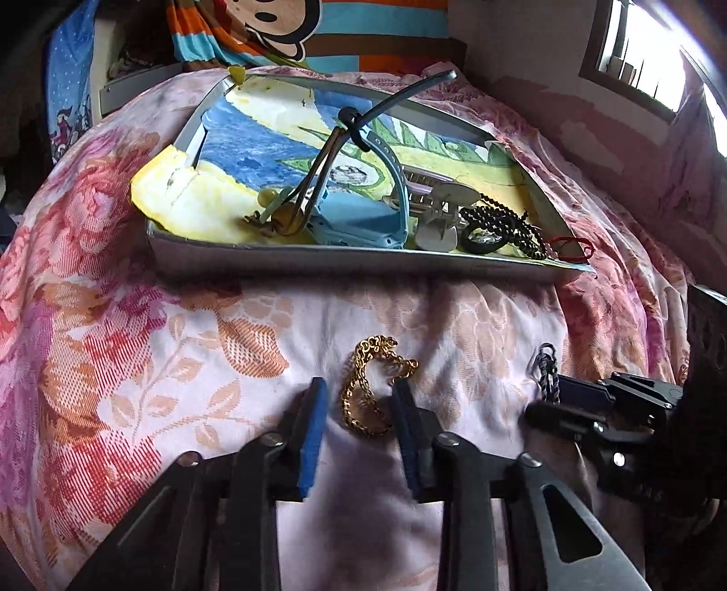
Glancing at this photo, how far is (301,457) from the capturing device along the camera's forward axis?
71 millimetres

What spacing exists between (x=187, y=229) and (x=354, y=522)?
14.0 cm

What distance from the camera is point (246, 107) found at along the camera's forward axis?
200 millimetres

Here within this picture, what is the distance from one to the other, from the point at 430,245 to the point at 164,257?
151 mm

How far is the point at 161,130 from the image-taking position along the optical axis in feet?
0.54

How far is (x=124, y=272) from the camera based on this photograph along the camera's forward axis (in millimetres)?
112

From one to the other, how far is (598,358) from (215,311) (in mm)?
272

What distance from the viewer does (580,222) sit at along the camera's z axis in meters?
0.29

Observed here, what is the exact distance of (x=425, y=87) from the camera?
0.08 m

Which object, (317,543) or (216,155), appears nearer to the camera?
(317,543)

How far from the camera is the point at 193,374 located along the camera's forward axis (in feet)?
0.30

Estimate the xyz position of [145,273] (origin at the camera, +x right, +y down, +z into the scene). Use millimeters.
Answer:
(-112, -23, 114)

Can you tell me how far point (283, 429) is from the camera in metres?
0.09

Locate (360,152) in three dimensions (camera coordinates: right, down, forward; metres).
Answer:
(0.001, -0.145, 0.216)

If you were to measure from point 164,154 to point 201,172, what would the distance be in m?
0.03

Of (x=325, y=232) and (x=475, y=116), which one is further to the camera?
(x=475, y=116)

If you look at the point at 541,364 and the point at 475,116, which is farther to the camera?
the point at 475,116

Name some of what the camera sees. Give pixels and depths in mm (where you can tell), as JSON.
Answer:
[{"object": "floral pink bedspread", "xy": [136, 364], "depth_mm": 84}, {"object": "grey tray", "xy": [318, 259], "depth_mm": 124}, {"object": "coiled gold chain bracelet", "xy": [375, 387]}]
